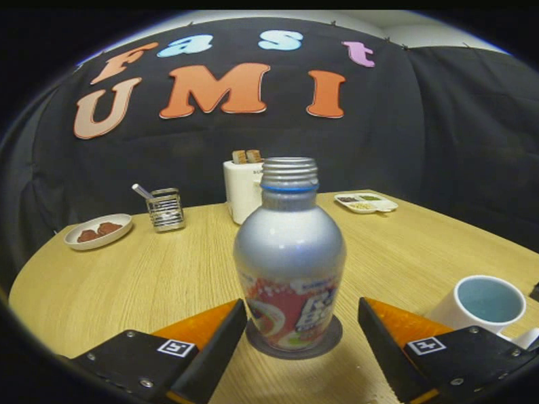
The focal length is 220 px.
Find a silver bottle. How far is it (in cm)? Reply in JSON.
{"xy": [290, 259], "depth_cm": 10.3}
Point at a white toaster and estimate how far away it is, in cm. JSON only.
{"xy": [242, 189], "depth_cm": 40.6}
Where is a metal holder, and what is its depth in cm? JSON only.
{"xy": [165, 209], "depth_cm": 37.2}
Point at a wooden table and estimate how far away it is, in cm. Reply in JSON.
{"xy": [140, 279], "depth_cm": 23.9}
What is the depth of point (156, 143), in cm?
50.4
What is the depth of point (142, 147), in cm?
49.3
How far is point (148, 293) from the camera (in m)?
0.22
